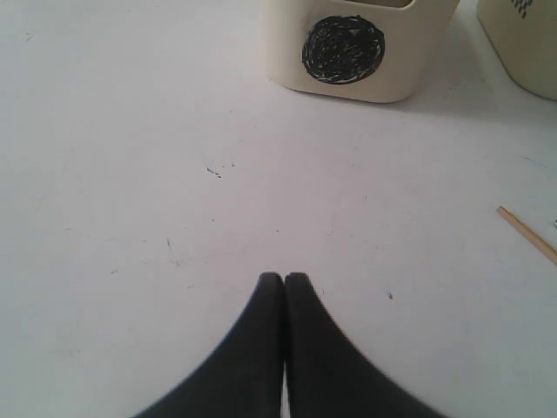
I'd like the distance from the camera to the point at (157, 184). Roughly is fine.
roughly 30 cm
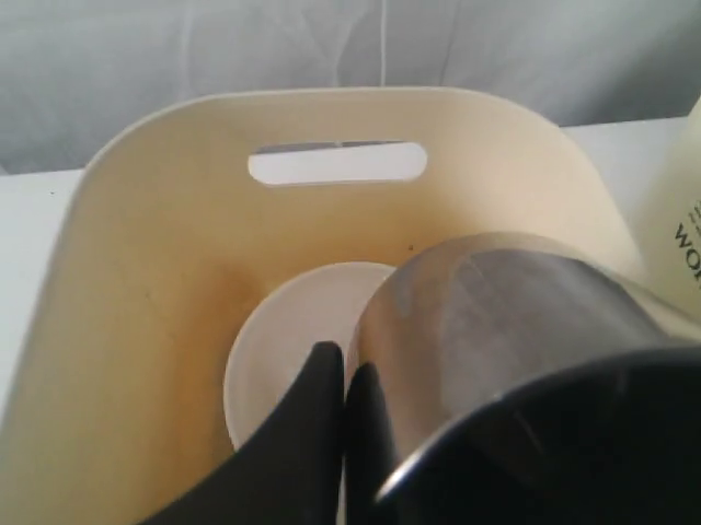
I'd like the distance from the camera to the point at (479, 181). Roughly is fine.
roughly 25 cm
